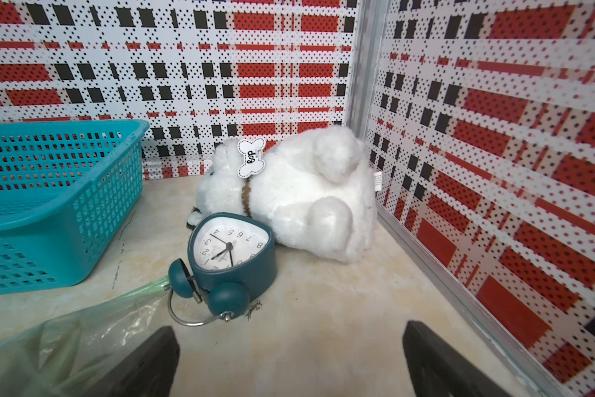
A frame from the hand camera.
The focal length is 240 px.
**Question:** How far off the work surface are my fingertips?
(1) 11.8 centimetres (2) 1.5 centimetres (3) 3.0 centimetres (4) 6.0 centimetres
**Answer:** (1)

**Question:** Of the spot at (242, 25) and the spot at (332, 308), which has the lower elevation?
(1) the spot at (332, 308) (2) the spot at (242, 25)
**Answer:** (1)

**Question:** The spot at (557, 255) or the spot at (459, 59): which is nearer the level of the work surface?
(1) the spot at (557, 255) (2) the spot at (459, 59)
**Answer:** (1)

